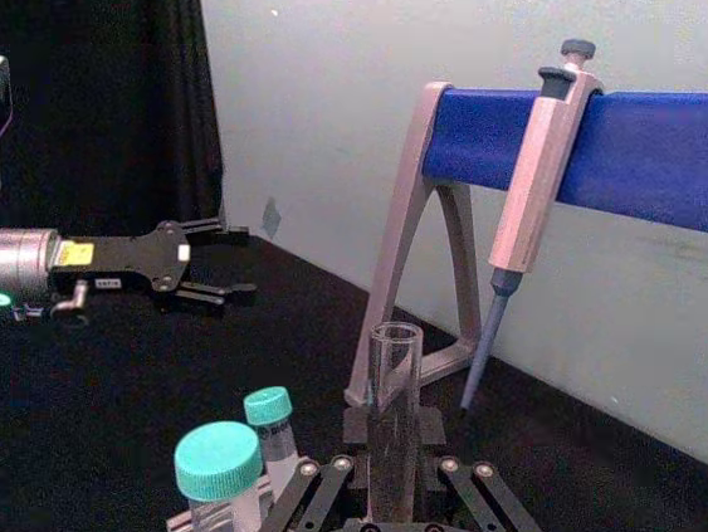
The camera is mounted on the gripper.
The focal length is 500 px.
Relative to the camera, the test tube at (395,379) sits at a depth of 6 inches.
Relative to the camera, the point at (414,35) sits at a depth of 21 inches.
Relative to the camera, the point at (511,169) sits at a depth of 13 inches.
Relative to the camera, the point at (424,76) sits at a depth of 21 inches.
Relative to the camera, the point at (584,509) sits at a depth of 13 inches.
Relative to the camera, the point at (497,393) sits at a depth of 18 inches.
